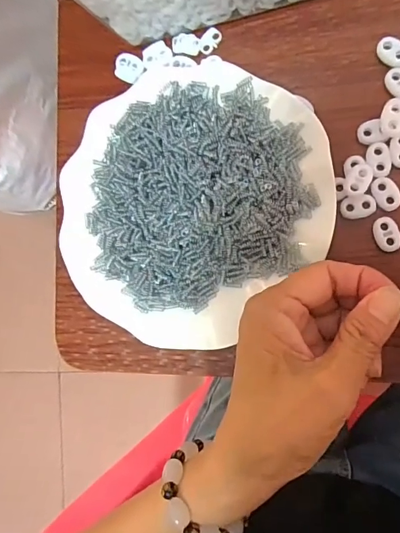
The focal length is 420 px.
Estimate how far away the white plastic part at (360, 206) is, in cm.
27.6
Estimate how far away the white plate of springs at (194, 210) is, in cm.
29.1
